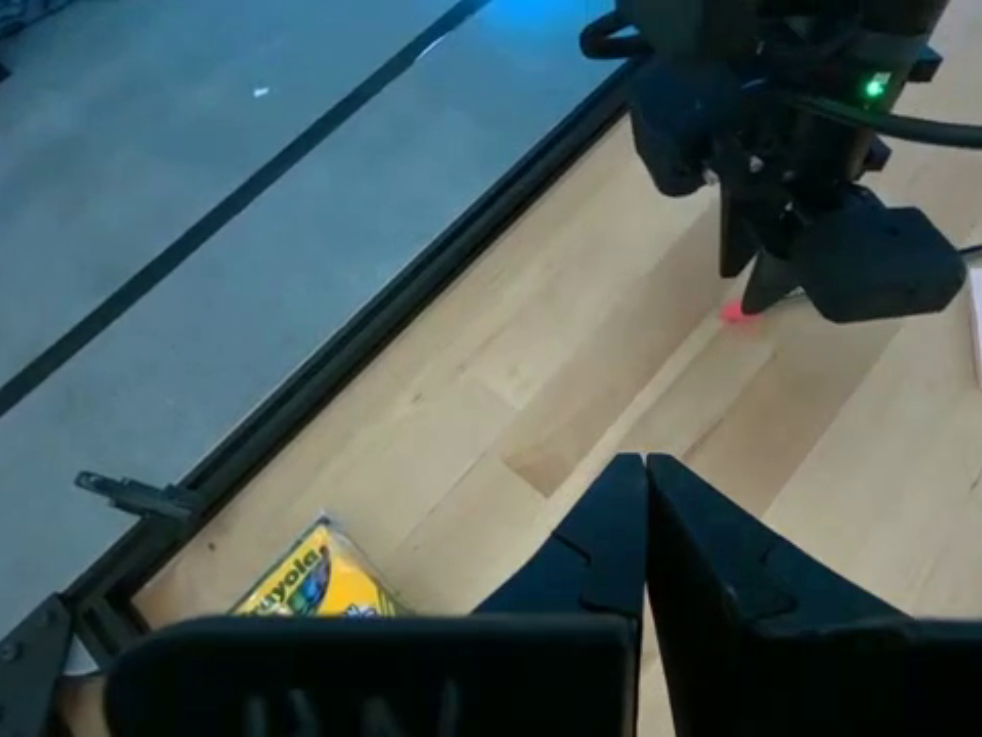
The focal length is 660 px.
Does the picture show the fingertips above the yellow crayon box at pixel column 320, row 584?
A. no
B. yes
B
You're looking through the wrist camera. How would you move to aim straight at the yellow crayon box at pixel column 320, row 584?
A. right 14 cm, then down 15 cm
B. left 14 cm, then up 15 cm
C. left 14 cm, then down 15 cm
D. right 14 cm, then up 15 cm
C
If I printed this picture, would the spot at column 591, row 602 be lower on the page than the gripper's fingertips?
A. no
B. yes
B
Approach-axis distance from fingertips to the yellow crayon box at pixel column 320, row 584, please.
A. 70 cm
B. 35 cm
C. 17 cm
C
